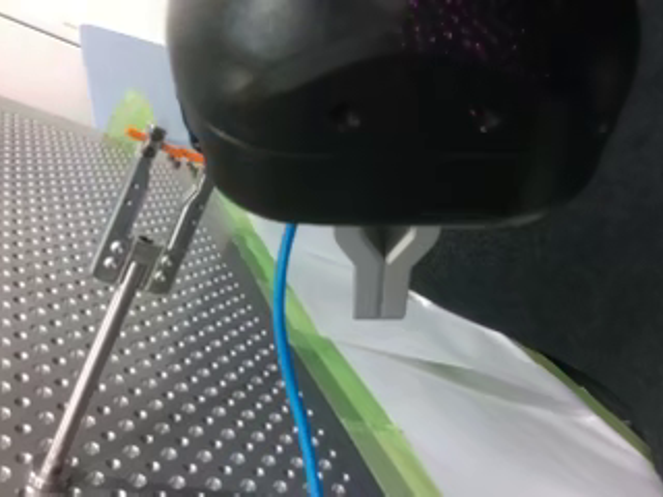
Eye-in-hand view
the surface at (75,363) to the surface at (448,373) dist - 384 millimeters.
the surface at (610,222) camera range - 802 millimeters.
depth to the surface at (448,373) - 632 millimeters.
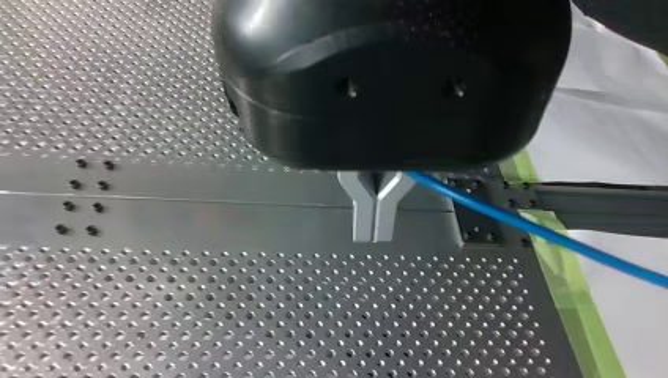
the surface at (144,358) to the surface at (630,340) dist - 515 millimeters.
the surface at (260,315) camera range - 486 millimeters.
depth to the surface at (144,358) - 444 millimeters.
